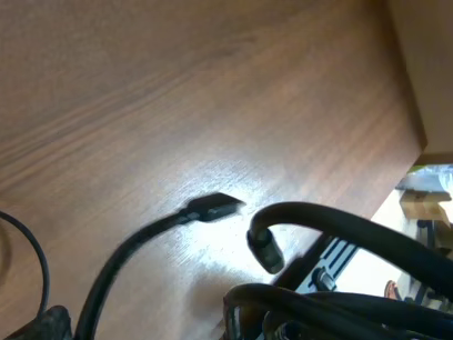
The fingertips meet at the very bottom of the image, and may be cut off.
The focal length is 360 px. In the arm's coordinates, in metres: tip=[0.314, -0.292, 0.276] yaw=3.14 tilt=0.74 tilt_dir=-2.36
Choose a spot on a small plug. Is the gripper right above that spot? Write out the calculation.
Small plug: at (217, 206)
Where the gripper would land: (23, 245)
Error right in the image ~ 0.227 m
Error up in the image ~ 0.042 m
Image right, in the arm's axes = (cos(yaw), sin(yaw)) = (cos(3.14), sin(3.14)) = (-1.000, 0.002)
Image up, in the arm's axes = (-sin(yaw), cos(yaw)) = (-0.002, -1.000)
Move = error right * image right + error up * image up = 0.227 * (-1.000, 0.002) + 0.042 * (-0.002, -1.000) = (-0.227, -0.042) m
New position = tip + move = (0.314, -0.292) + (-0.227, -0.042) = (0.087, -0.334) m
Distance to move = sqrt((-0.227)**2 + (-0.042)**2) = 0.231 m
Lined up (within 0.02 m)? 0.231 >= 0.02, so no
